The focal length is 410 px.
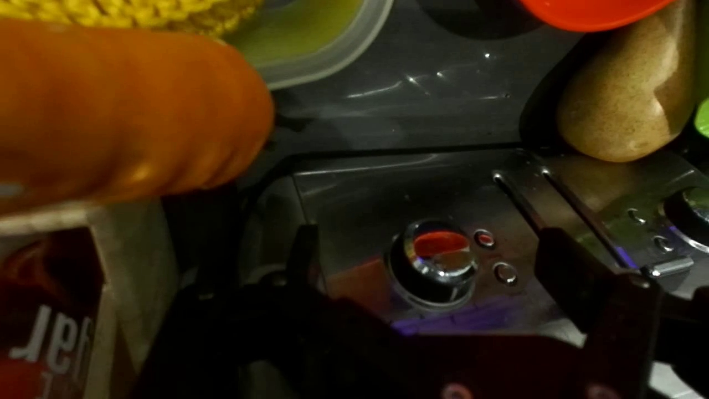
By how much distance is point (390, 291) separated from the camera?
15.8cm

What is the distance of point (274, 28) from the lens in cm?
13.6

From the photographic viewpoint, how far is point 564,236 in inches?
5.76

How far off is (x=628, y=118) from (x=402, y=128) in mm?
121

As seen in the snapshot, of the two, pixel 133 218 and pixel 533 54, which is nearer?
pixel 133 218

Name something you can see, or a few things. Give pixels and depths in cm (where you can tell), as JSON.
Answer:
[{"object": "potato", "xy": [620, 100], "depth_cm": 21.6}, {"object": "wooden box", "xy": [132, 276], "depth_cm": 14.2}, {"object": "round chrome knob", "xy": [437, 257], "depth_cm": 15.8}, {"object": "orange carrot-like toy", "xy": [127, 111]}]

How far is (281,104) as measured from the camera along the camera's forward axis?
0.213 metres

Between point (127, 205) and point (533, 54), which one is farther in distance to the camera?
point (533, 54)

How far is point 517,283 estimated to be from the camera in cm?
17.4

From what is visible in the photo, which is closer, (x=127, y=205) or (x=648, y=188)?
(x=127, y=205)

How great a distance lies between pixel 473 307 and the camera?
161mm

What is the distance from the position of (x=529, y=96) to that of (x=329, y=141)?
0.129m

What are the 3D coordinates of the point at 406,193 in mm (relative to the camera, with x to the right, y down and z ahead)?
(25, -3, 198)

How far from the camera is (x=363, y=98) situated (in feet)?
0.737

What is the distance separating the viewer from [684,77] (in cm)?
21.1

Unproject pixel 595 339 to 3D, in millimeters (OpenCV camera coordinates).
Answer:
(50, 29, 85)

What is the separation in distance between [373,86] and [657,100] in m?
0.148

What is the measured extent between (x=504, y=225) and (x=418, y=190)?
4.4cm
